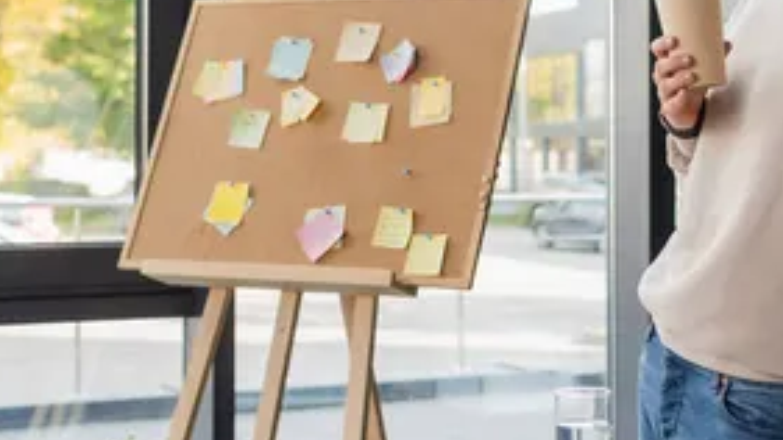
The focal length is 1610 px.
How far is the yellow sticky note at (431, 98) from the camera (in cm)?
255.5
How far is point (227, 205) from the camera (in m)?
2.592
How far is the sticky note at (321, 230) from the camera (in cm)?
252.1
